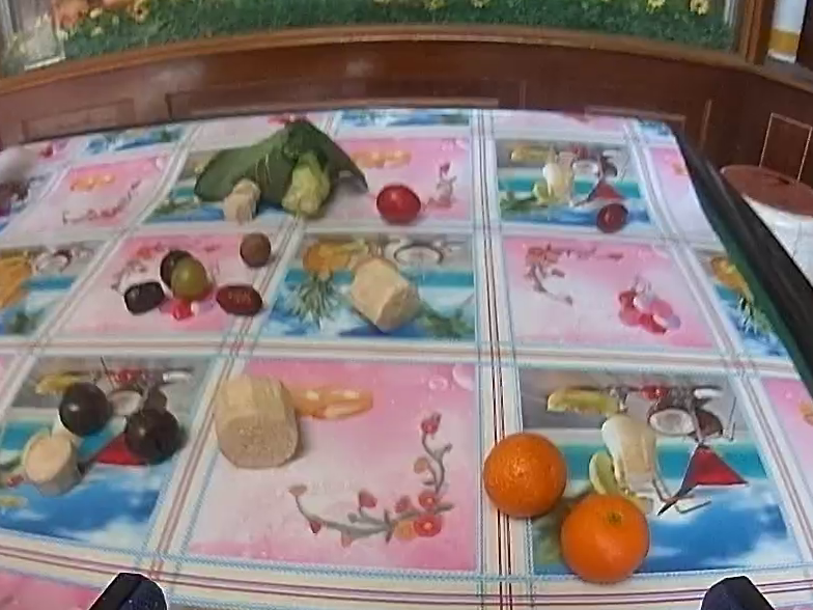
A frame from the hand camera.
**Would it be wrong to deny that the green fruit at [188, 279] is to the left of the orange at [523, 467], from the camera's perspective?
(1) yes
(2) no**
1

**If the image were rotated by 180 degrees, would the green fruit at [188, 279] lie to the right or left of the orange at [523, 467]?
(1) right
(2) left**
1

**If they were exactly equal in size, which would fill more of the frame: the green fruit at [188, 279] or the orange at [523, 467]?
(1) the orange
(2) the green fruit**
1

